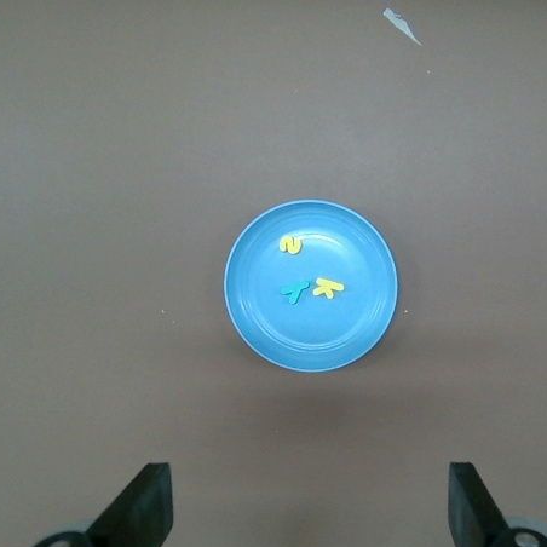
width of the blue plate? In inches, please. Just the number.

7.9

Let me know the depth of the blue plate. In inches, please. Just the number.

21.8

